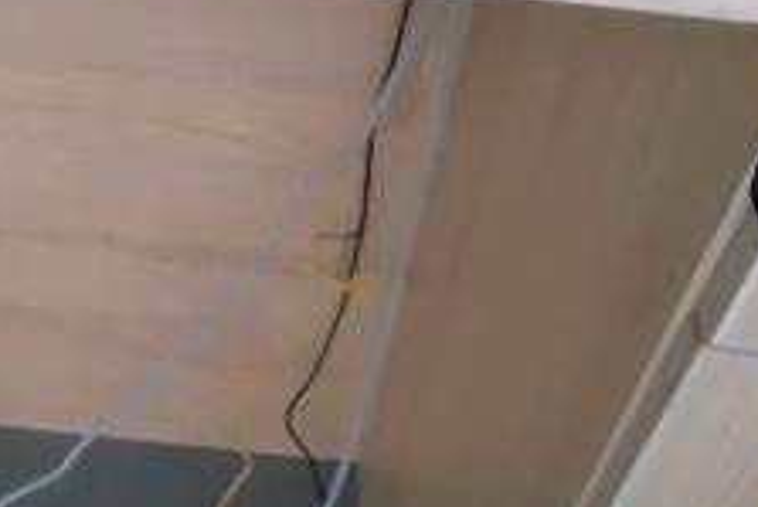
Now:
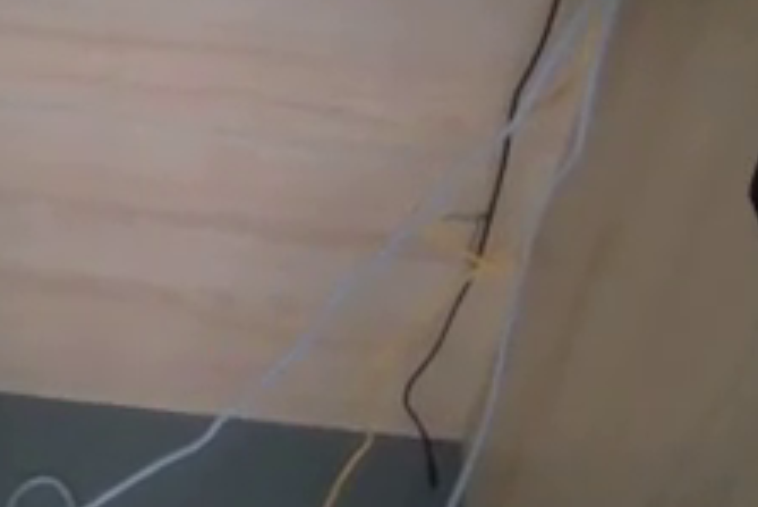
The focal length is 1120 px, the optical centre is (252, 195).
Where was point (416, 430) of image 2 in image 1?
[298, 451]
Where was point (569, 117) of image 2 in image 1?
[428, 135]
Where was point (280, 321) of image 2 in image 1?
[158, 342]
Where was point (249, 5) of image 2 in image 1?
[91, 19]
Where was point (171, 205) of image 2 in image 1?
[34, 224]
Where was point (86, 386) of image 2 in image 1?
out of view
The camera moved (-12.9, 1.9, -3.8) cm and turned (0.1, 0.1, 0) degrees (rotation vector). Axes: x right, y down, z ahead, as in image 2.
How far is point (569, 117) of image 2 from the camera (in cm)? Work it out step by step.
Match in image 1: (428, 135)
Lens distortion: small
Corrected for the turn = (428, 135) rotated by (-0.1, -0.1, 0) degrees = (426, 137)
Parallax in x = 426 - 569 = -143 px
Pixels from centre = 426 - 252 = 174 px
Depth = (focal length · move right - pixels from centre · move ahead) / parallax = (1120 · (-12.9) - 174 · (-3.8)) / (-143) = (-14448 - (-661.2)) / (-143) = -13786.8 / (-143) = 96.4 cm
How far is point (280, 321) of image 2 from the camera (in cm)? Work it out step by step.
Match in image 1: (158, 342)
Lens distortion: small
Corrected for the turn = (158, 342) rotated by (-0.1, -0.1, 0) degrees = (156, 344)
Parallax in x = 156 - 280 = -124 px
Pixels from centre = 156 - 252 = -96 px
Depth = (focal length · move right - pixels from centre · move ahead) / parallax = (1120 · (-12.9) - (-96) · (-3.8)) / (-124) = (-14448 - 364.8) / (-124) = -14812.8 / (-124) = 119.5 cm
